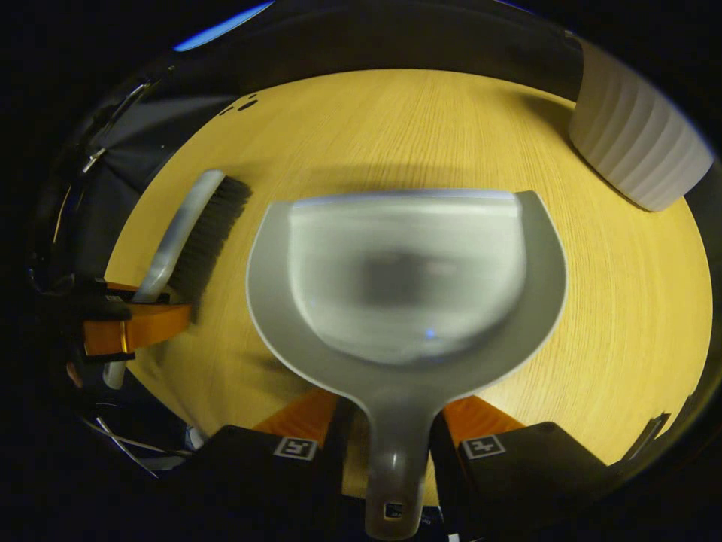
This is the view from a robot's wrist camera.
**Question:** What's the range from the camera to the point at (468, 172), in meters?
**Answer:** Estimated at 0.192 meters.

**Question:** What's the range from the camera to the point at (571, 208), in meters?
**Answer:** Estimated at 0.154 meters.

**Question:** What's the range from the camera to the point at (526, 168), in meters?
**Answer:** Estimated at 0.177 meters.

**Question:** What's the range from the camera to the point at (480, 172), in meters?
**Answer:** Estimated at 0.189 meters.

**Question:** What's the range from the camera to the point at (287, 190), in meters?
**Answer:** Estimated at 0.240 meters.

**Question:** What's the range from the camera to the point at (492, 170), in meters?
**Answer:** Estimated at 0.186 meters.

